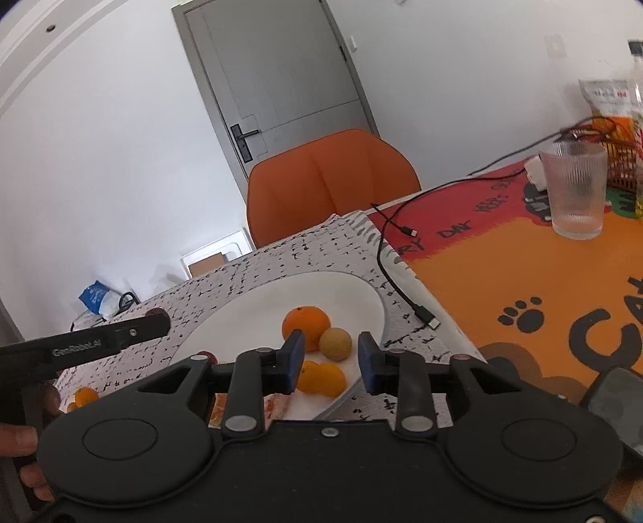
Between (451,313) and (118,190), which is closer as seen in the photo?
(451,313)

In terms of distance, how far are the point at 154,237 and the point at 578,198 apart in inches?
78.51

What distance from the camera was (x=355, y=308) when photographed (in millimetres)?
252

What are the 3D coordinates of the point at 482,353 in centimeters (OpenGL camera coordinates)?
(11.3, -6.5, -19.6)

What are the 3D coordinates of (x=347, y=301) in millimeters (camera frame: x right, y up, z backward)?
(15, -31, -265)

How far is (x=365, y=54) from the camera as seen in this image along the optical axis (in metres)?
1.27

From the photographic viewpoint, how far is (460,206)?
444 mm

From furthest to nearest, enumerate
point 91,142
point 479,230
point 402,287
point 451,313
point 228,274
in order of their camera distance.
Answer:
point 91,142 > point 228,274 > point 479,230 > point 402,287 > point 451,313

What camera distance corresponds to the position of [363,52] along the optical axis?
4.162 feet

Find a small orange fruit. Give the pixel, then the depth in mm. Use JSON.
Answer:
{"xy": [324, 377], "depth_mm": 202}

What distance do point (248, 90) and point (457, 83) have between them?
1.18 metres

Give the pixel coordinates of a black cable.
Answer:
(380, 257)

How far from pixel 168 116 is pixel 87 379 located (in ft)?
5.27

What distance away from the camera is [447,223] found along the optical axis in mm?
409

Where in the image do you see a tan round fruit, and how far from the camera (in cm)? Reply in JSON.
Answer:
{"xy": [336, 343], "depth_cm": 22.4}

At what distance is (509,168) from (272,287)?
21.16 inches

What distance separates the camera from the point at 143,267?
172.0 cm

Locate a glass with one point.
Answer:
[577, 189]

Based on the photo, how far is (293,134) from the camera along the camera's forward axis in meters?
1.59

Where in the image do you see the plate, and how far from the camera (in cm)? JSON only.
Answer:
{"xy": [249, 317], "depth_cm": 30.8}

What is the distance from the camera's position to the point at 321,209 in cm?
81.9

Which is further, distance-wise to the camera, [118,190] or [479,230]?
[118,190]
